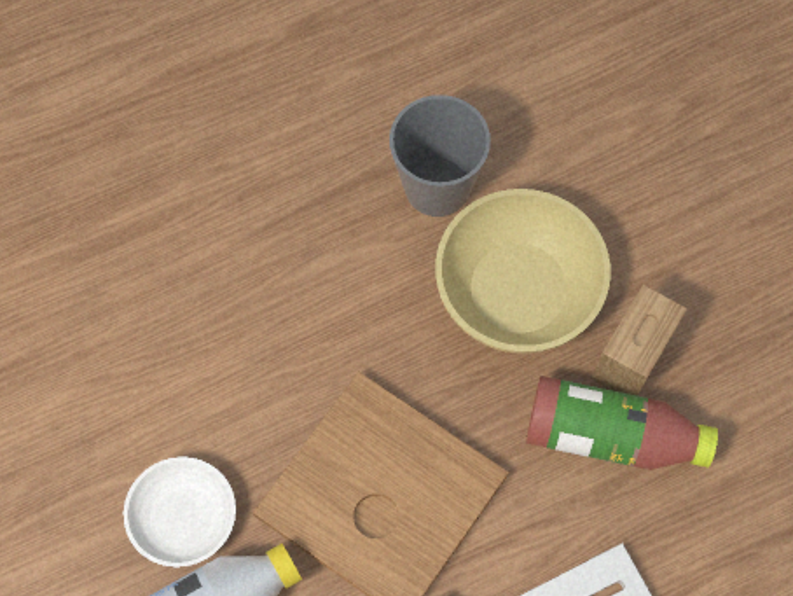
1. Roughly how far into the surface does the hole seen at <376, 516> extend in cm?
0.8 centimeters.
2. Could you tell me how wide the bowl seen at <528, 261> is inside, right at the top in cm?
12.3 centimeters.
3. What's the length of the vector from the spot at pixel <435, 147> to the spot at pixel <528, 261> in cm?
11.8 centimeters.
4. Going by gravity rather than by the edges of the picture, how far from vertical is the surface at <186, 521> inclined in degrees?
90°.
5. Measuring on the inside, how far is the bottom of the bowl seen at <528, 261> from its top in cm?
3.8 centimeters.
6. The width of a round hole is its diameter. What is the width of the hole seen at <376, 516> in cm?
3.4 centimeters.
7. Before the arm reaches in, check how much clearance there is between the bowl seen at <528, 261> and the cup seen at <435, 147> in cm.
1.0 centimeters.
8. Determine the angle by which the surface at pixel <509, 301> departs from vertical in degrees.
90°.
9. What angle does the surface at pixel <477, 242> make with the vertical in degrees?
43°.
